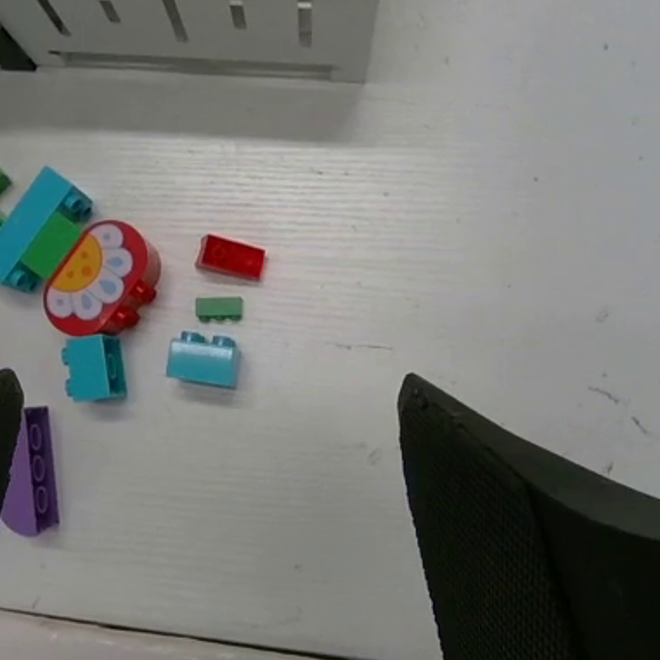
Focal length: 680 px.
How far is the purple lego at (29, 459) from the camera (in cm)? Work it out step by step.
True size ≈ 6.3 cm
Opposite edges: (29, 407), (29, 536)
Size in the image = 536 − 407 = 129 px
Distance from the camera = focal length × true size / size in the image = 680 × 6.3 / 129 = 33.2 cm
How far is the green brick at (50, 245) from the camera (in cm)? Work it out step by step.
True size ≈ 3.3 cm
Opposite edges: (32, 271), (70, 220)
Size in the image = √((70 − 32)² + (271 − 220)²) = 64 px
Distance from the camera = focal length × true size / size in the image = 680 × 3.3 / 64 = 35.1 cm
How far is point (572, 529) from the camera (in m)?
0.073
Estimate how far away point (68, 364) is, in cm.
33.9
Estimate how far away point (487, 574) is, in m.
0.097
